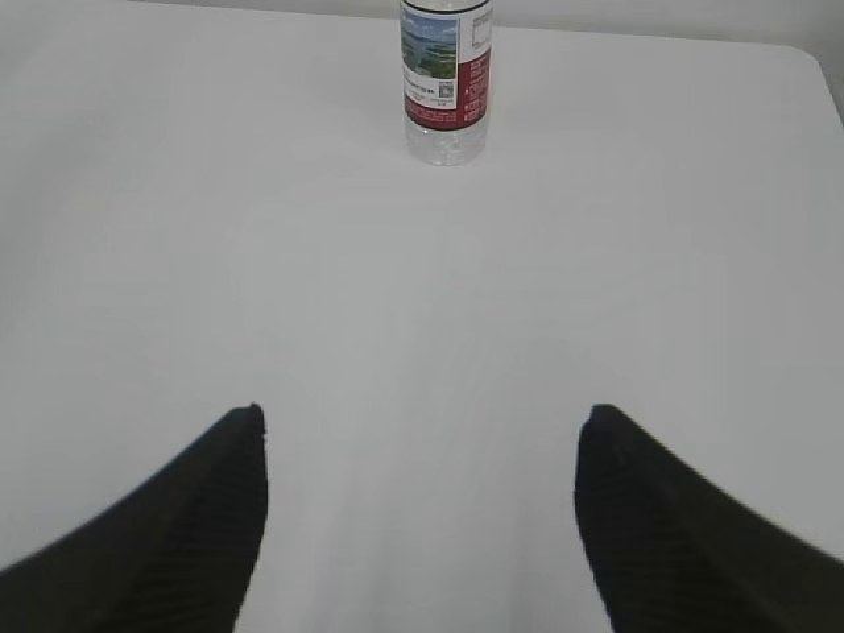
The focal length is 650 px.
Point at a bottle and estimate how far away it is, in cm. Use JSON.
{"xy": [446, 33], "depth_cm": 41.2}
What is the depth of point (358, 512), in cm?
33.5
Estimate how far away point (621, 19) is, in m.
0.626
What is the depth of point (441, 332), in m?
0.405
